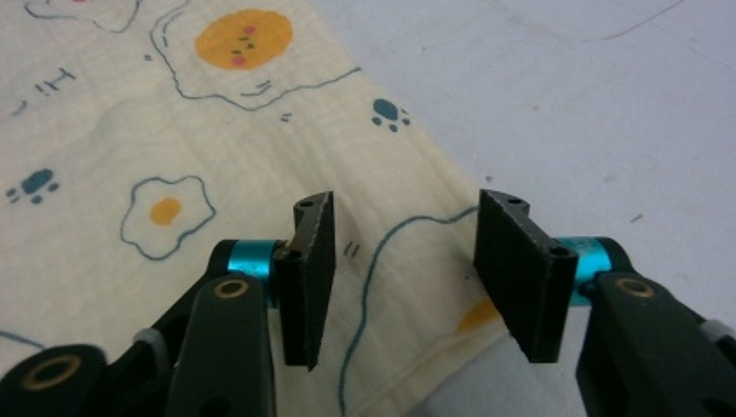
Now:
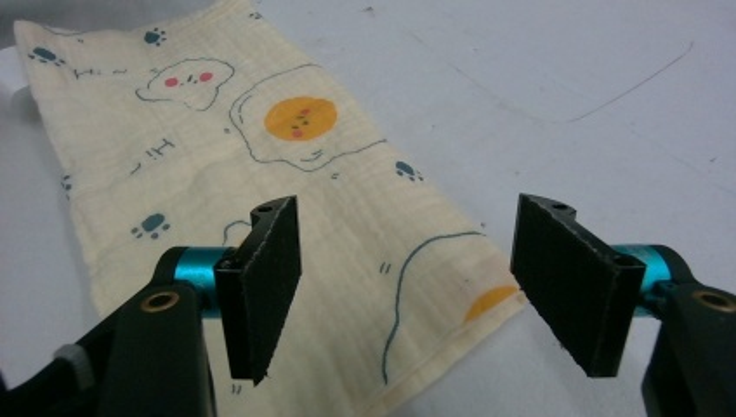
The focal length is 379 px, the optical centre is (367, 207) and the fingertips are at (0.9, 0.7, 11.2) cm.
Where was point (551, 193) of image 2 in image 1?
[581, 135]
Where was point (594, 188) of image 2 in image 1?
[641, 126]
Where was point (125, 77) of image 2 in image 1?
out of view
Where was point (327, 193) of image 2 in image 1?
[275, 141]
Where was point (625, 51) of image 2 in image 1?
out of view
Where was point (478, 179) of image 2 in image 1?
[482, 119]
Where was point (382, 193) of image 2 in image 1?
[351, 145]
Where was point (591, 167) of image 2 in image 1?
[636, 98]
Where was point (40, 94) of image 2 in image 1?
out of view
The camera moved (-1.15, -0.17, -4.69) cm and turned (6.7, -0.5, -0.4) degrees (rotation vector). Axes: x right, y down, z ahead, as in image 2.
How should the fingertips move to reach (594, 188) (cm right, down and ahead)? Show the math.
Same point in image 1: (641, 126)
Lens distortion: small
Without the rotation = (641, 126) rotated by (-6.7, 0.5, 0.4) degrees = (642, 173)
Shift in x = 642 - 594 = 48 px
Pixels from centre = 642 - 367 = 275 px
Depth = (focal length * move right - pixels from centre * move ahead) / shift = (379 * (-1.15) - 275 * (-4.69)) / 48 = (-435.85 - (-1289.75)) / 48 = 853.9 / 48 = 17.8 cm
Right of the camera = (x - centre x) * depth / focal length = (594 - 367) * 17.8 / 379 = 10.7 cm
Down from the camera = (y - centre y) * depth / focal length = (188 - 207) * 17.8 / 379 = -0.9 cm
From the fingertips = (right, down, depth) - fingertips = (10.7, -0.9, 17.8) - (0.9, 0.7, 11.2) = (9.8, -1.6, 6.6) cm
Between the fingers? no
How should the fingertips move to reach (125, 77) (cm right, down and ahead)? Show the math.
Same point in image 1: out of view, so can't triangulate
Depth by eye ≈ 24.6 cm
Right of the camera ≈ -15.9 cm
Down from the camera ≈ -8.6 cm
From the fingertips = (right, down, depth) - fingertips = (-15.9, -8.6, 24.6) - (0.9, 0.7, 11.2) = (-16.8, -9.3, 13.4) cm
Between the fingers? no
